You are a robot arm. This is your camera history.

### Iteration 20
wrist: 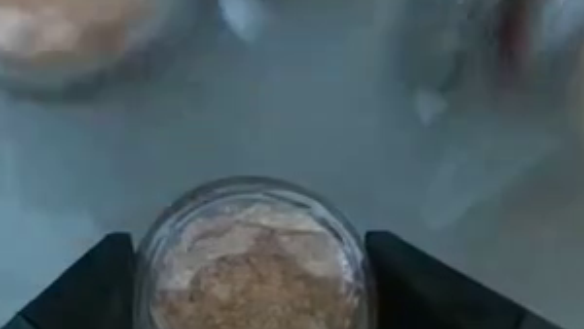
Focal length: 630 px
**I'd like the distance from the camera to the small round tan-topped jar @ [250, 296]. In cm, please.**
As far as I can tell, the small round tan-topped jar @ [250, 296] is 9.2cm from the camera.


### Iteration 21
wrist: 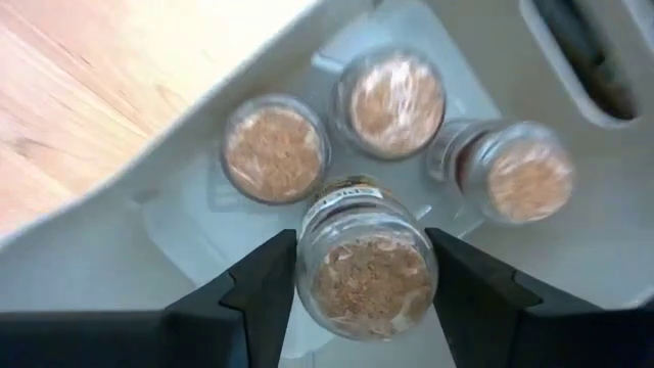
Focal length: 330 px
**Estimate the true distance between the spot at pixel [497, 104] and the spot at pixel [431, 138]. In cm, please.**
Measured in 3D, the distance from the spot at pixel [497, 104] to the spot at pixel [431, 138] is 8.2cm.

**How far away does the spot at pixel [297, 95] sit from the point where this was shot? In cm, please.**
From where the picture was taken, the spot at pixel [297, 95] is about 16.1cm away.

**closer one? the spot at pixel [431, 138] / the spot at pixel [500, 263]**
Between the spot at pixel [431, 138] and the spot at pixel [500, 263], the lens is nearest to the spot at pixel [500, 263].

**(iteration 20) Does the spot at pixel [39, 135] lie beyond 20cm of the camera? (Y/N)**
N

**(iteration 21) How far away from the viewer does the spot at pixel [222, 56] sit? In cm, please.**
The distance between the lens and the spot at pixel [222, 56] is 15.6cm.

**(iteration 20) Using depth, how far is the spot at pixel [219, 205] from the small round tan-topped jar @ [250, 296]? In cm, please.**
The direct distance between the spot at pixel [219, 205] and the small round tan-topped jar @ [250, 296] works out to 1.4cm.

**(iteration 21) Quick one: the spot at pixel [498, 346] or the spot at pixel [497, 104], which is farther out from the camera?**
Of the spot at pixel [497, 104] and the spot at pixel [498, 346], the one farther from the camera is the spot at pixel [497, 104].

